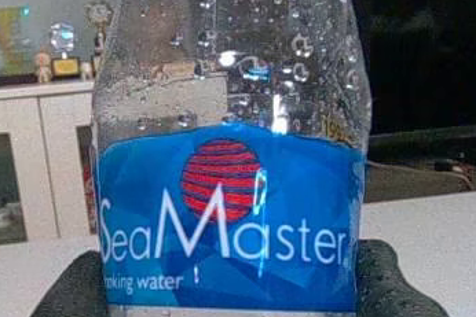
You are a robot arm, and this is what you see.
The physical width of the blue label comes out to 1.0 in.
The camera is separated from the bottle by 3.2 in.
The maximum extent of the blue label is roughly 1.6 in.
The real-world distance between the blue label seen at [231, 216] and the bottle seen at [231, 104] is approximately 0.7 in.
